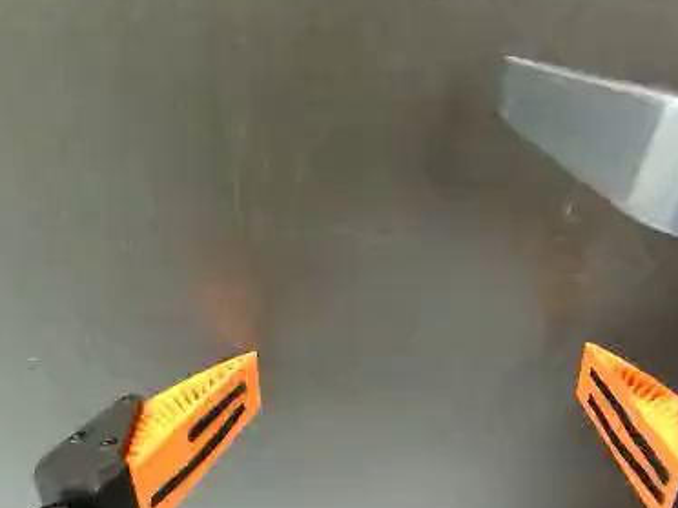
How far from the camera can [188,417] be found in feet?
0.471

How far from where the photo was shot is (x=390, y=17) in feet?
0.410

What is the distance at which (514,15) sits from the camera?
126 millimetres

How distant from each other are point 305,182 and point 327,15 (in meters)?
0.050

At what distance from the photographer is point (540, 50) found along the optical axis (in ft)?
0.432

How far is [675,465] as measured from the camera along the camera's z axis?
0.106 m

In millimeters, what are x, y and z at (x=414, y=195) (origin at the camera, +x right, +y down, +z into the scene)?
(27, -21, 151)

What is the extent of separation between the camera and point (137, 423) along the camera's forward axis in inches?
5.42

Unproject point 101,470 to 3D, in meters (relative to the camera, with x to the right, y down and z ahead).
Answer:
(-0.058, 0.054, 0.117)

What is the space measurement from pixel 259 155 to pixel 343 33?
0.044 metres

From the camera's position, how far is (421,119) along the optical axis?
5.50 inches

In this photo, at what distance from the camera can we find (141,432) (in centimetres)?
13.4

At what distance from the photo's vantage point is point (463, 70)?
0.133 meters

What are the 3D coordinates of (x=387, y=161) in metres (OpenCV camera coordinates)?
(0.017, -0.031, 0.146)

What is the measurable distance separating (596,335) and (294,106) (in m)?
0.154
